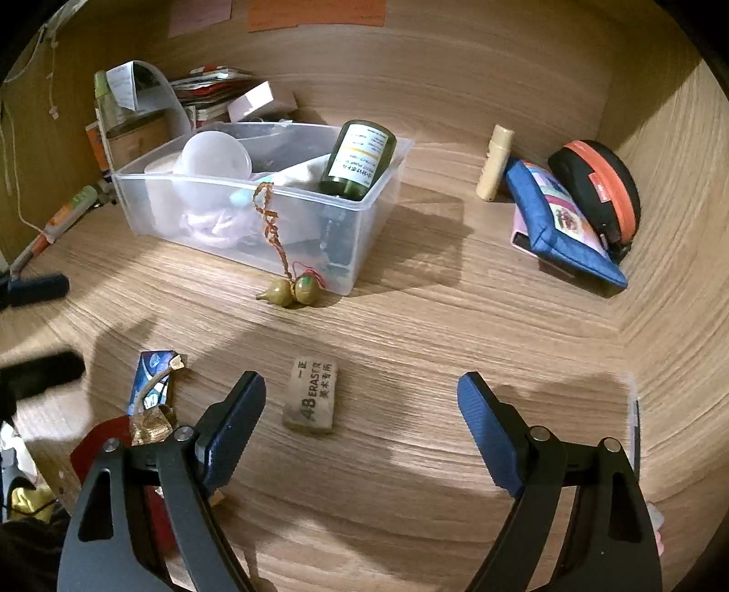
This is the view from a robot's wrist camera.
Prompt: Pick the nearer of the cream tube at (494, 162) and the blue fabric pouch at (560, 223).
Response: the blue fabric pouch

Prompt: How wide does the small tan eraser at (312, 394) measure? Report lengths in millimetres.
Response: approx. 23 mm

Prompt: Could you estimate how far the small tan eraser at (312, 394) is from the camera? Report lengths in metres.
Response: approx. 0.127 m

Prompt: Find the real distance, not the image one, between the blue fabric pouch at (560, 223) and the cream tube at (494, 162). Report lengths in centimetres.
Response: approx. 13.1 cm

